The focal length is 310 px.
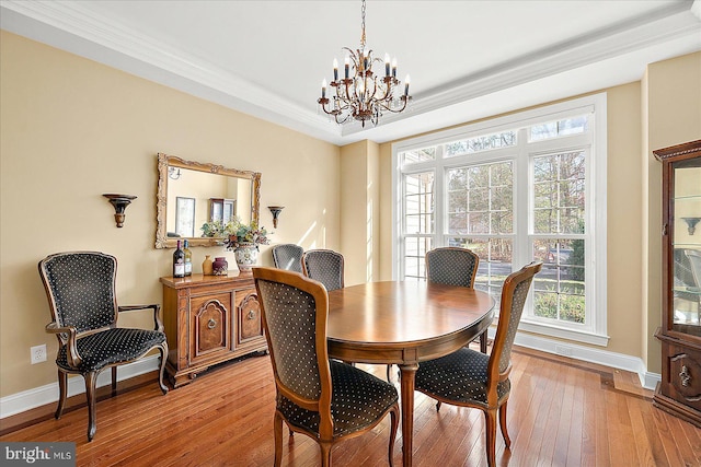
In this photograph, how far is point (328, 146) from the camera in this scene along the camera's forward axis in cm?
462

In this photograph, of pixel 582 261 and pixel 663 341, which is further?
pixel 582 261

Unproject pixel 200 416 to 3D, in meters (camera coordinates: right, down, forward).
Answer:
(-1.04, 1.27, 2.17)

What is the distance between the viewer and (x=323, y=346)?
1.25 m

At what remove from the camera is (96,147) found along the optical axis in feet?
8.38

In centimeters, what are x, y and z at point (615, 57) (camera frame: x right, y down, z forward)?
(207, -138, 244)

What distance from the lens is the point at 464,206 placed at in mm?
3967

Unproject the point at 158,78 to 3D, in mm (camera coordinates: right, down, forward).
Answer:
(-1736, -1405, 2811)

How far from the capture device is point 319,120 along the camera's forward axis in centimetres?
400

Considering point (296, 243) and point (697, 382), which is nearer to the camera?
point (697, 382)

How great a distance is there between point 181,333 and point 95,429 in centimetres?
77

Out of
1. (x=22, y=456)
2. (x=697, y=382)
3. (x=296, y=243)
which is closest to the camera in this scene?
(x=22, y=456)

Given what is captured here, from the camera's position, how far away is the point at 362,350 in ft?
4.46

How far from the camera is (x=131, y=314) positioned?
9.00 ft

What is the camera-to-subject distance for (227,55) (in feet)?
8.99

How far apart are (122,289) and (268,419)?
67.7 inches

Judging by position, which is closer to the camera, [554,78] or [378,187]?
[554,78]

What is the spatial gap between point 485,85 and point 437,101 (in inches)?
20.0

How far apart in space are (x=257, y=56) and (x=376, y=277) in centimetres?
317

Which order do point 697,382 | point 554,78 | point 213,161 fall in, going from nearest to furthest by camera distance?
point 697,382 → point 554,78 → point 213,161

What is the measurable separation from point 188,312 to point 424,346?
2.11 m

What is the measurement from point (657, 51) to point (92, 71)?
444 cm

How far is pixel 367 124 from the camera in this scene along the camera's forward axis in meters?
4.00
